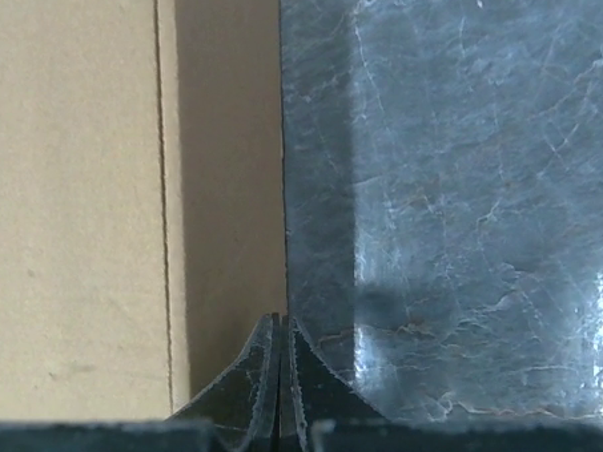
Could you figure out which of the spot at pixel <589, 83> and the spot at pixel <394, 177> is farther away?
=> spot at pixel <394, 177>
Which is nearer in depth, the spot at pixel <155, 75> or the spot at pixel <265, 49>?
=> spot at pixel <155, 75>
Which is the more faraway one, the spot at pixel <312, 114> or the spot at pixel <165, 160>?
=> spot at pixel <312, 114>
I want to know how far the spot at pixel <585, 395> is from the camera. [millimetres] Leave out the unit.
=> 145
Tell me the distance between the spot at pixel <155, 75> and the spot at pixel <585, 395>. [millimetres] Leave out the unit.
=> 145
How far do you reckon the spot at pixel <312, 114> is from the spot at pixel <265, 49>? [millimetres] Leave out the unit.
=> 26
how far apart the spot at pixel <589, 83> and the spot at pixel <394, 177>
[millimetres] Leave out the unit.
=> 59
